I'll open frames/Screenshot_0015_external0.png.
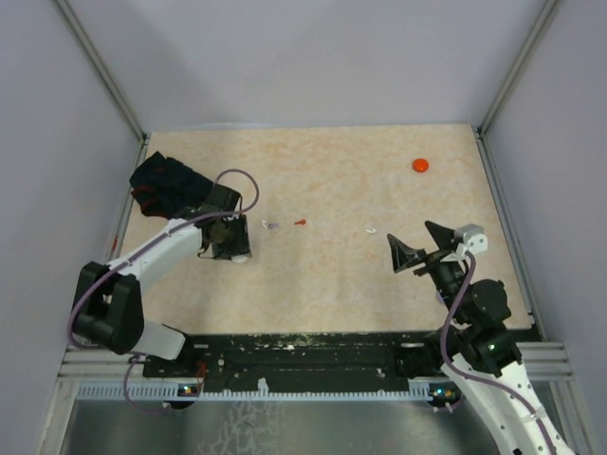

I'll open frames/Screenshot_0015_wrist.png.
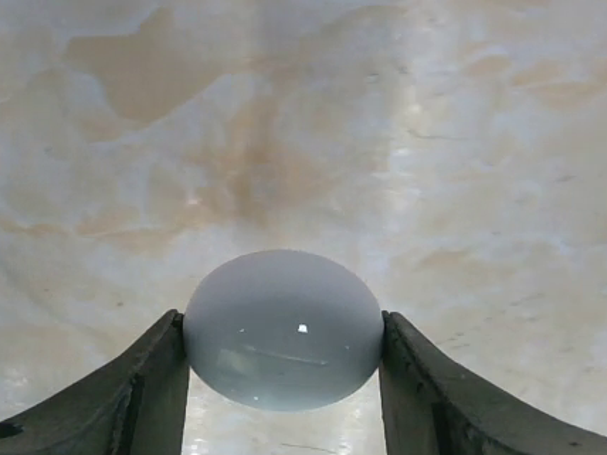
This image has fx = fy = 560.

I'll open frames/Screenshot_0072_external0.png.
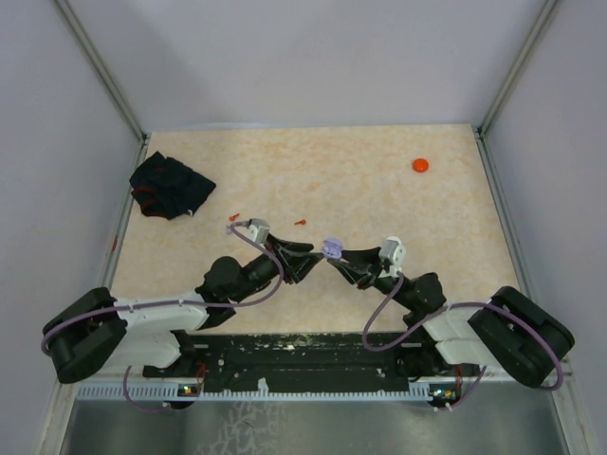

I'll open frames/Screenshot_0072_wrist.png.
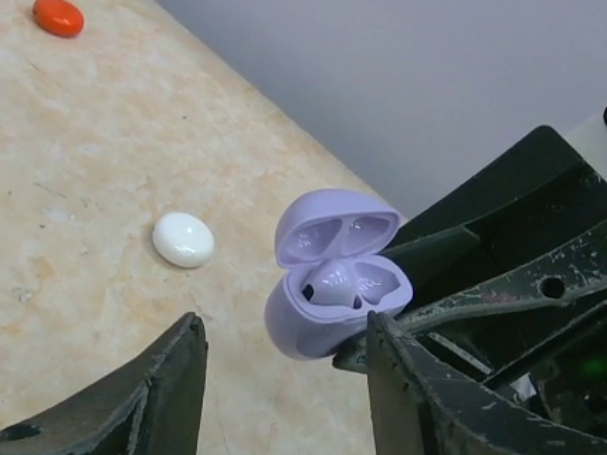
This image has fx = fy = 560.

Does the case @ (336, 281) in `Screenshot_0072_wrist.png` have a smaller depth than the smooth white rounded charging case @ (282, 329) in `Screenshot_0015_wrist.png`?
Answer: no
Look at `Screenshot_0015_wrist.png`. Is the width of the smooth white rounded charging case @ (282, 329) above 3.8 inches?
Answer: no
